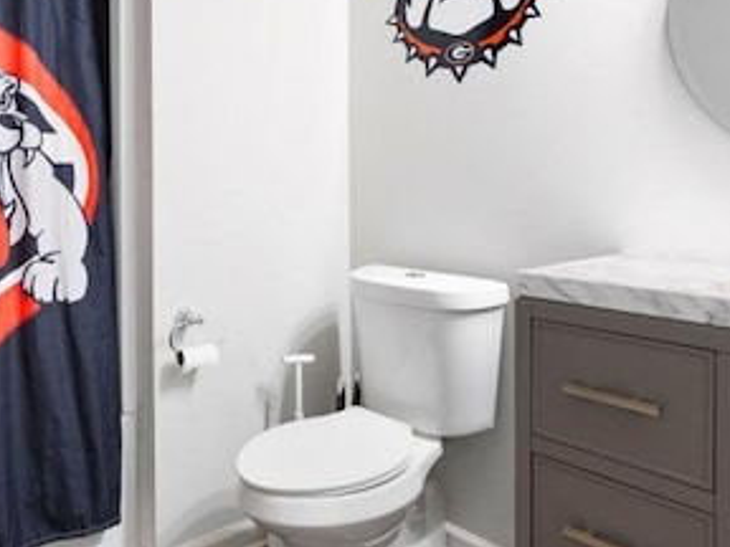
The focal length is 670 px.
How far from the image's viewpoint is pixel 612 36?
5.75 ft

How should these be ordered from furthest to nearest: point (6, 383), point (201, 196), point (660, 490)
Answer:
point (201, 196) → point (6, 383) → point (660, 490)

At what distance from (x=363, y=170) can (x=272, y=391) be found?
2.58 ft

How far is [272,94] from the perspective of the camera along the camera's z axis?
2.04 metres

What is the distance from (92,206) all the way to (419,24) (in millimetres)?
1141

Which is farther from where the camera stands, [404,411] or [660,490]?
[404,411]

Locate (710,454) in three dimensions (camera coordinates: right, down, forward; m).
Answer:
(0.54, 0.28, 1.29)

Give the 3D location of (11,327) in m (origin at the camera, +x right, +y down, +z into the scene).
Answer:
(-0.90, 0.14, 1.59)

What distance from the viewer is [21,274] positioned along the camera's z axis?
1.60 metres

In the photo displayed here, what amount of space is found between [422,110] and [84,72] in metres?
1.03

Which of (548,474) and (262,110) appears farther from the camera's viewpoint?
(262,110)

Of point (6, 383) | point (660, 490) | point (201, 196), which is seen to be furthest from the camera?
point (201, 196)

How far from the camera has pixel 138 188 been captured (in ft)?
5.90

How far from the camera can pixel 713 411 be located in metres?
1.28

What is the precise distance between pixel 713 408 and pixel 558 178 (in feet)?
2.50

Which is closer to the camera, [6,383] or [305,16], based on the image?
[6,383]

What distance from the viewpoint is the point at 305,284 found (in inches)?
88.2

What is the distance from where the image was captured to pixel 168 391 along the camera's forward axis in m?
1.88

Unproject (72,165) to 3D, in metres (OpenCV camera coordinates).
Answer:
(-0.79, -0.29, 1.68)

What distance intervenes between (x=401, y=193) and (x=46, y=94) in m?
1.13

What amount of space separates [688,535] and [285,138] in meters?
1.39

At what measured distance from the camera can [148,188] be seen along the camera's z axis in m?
1.77

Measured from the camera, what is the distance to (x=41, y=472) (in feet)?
5.56
